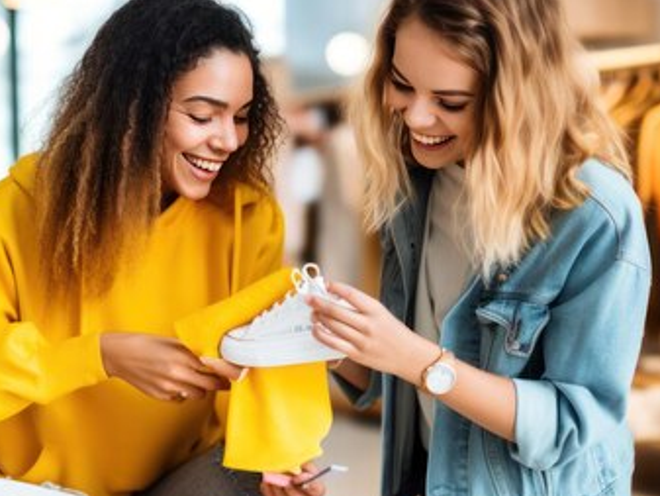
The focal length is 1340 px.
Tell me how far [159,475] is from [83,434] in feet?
0.60

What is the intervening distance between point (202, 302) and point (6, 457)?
0.46 meters

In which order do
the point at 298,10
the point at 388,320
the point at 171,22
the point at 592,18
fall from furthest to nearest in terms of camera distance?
the point at 298,10, the point at 592,18, the point at 171,22, the point at 388,320

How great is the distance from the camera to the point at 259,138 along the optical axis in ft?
8.11

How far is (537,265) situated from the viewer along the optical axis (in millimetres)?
1973

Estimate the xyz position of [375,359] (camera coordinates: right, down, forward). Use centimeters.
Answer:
(6, 15, 185)

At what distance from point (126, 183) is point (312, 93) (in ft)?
20.4

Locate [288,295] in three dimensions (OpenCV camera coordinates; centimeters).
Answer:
(-6, 7, 201)

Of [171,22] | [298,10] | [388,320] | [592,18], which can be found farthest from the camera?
[298,10]

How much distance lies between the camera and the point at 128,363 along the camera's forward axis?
2100 mm

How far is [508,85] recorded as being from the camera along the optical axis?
6.27ft

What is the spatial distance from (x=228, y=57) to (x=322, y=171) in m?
5.76

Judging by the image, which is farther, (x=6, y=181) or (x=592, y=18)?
(x=592, y=18)

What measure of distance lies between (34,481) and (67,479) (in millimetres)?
59

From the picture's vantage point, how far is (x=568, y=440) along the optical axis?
1930 millimetres

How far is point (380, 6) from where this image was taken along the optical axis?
7.03ft

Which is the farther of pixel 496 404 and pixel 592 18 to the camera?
pixel 592 18

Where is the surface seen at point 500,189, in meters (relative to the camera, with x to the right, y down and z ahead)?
(0.24, -0.08, 1.92)

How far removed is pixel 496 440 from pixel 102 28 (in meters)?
0.99

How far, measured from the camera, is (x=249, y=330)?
203 cm

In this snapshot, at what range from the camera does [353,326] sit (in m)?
1.84

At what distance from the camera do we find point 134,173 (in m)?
2.27
